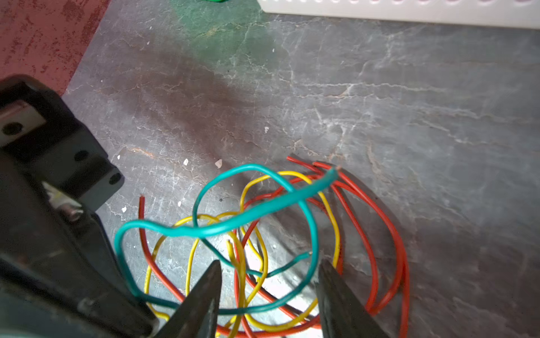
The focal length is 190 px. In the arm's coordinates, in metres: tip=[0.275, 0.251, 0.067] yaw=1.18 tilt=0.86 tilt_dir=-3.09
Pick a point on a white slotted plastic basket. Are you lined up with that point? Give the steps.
White slotted plastic basket: pixel (471, 15)
Where the gripper would land if lowered vertically: (299, 258)
Offset right in the image: about 0.119 m
Offset up in the image: about 0.138 m
Image right, in the arm's axes = (cos(yaw), sin(yaw)) = (cos(1.18), sin(1.18)) = (0.381, 0.925)
Image up, in the arm's axes = (-sin(yaw), cos(yaw)) = (-0.925, 0.381)
Move = offset right * image right + offset up * image up = 0.119 * (0.381, 0.925) + 0.138 * (-0.925, 0.381) = (-0.082, 0.163) m
New position = tip + move = (0.275, 0.251) + (-0.082, 0.163) = (0.193, 0.414) m
Distance to move = sqrt((-0.082)^2 + 0.163^2) = 0.182 m
Lined up (within 0.02 m)? 0.182 >= 0.02, so no
